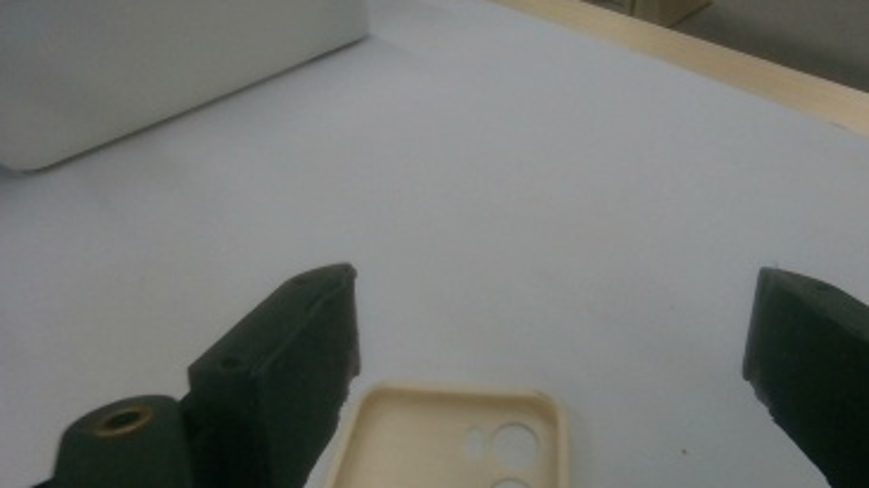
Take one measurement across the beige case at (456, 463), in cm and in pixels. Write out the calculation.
Physical size ≈ 8.3 cm
Opposite edges: (334, 463), (567, 463)
Size in pixels = 567 - 334 = 233 px
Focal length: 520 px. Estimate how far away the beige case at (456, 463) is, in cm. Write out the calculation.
Distance from the camera = focal length · physical size / size in pixels = 520 · 8.3 / 233 = 18.5 cm
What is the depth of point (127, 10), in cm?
29.6
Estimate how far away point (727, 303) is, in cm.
23.2
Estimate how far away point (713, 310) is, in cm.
23.0
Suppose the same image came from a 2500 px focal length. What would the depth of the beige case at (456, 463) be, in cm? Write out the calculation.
Distance from the camera = focal length · physical size / size in pixels = 2500 · 8.3 / 233 = 89.1 cm
